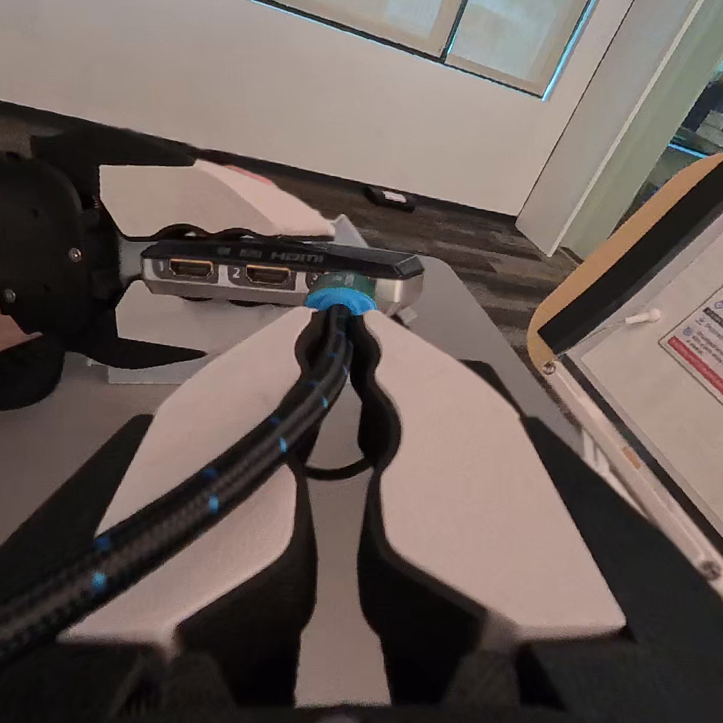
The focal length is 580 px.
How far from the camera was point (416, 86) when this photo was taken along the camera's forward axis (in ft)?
9.991

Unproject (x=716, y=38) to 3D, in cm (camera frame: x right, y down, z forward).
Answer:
(184.7, -169.7, 303.8)

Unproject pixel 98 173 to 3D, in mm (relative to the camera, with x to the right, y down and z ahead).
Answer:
(-101, -72, 216)

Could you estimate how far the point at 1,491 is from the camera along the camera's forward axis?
39.2cm

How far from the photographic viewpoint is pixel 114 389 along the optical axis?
49.8cm

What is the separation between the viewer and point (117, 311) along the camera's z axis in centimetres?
23.3

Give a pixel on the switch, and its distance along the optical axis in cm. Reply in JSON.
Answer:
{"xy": [239, 260], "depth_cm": 19.4}

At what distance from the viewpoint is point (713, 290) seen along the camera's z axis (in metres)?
0.438

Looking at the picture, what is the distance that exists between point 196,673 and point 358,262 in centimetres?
14.2

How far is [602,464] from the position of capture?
1.838 feet

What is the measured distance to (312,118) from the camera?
2.972 metres

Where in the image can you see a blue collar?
[340,293]

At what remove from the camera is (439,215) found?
345.6 centimetres
